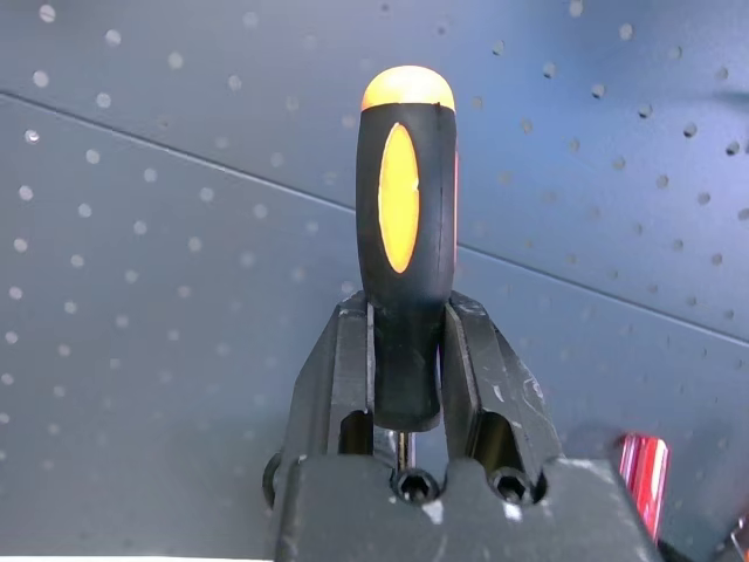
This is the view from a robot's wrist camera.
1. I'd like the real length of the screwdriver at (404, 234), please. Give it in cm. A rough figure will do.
9cm
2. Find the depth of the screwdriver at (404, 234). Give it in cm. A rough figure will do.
11cm
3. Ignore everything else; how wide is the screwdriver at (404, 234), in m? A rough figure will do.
0.02m
